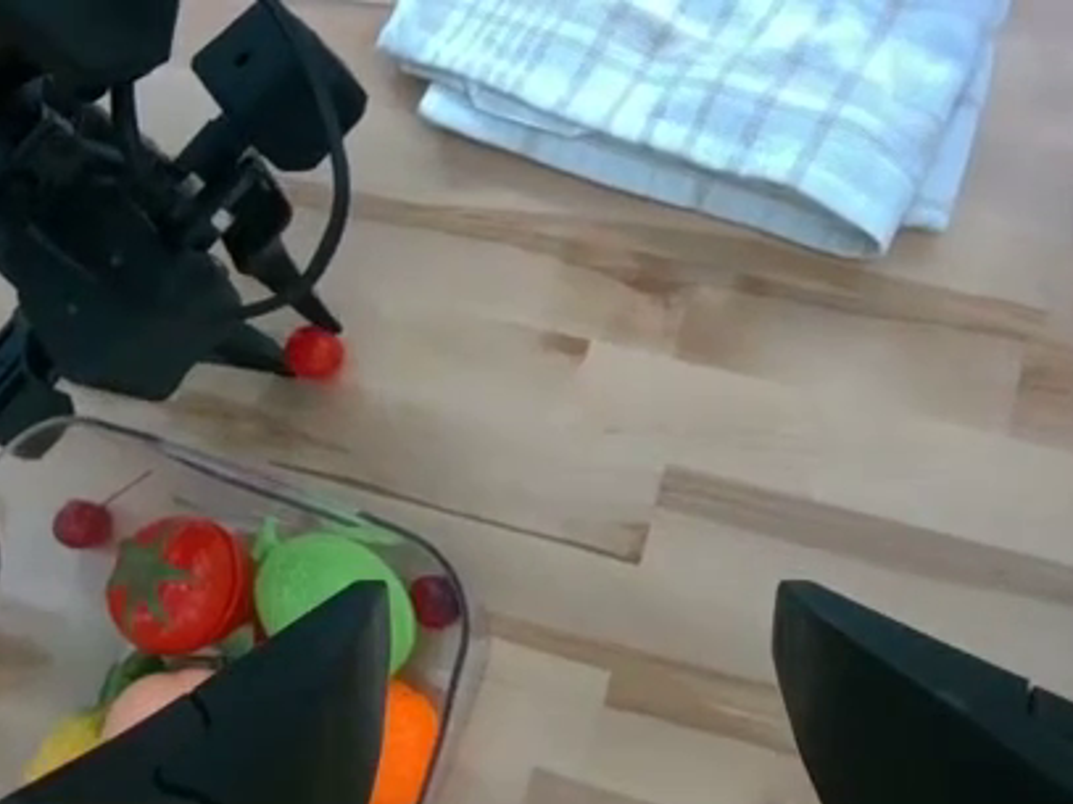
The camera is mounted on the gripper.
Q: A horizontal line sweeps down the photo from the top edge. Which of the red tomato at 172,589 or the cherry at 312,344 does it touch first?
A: the cherry
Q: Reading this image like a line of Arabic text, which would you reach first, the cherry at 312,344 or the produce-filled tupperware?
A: the cherry
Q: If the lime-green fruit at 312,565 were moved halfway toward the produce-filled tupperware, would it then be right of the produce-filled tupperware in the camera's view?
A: yes
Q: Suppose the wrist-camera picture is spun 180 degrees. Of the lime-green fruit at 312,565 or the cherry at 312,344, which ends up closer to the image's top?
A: the lime-green fruit
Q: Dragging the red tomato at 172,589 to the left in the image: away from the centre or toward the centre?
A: away from the centre
